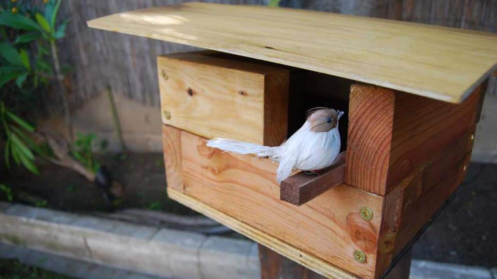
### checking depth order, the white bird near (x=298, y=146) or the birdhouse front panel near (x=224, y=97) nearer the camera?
the white bird

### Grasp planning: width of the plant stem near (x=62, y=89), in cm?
1.3cm

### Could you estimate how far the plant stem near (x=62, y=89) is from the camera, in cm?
161.4cm

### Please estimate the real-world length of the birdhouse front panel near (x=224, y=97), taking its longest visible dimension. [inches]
6.2in

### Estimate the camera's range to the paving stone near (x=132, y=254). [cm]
137.5cm

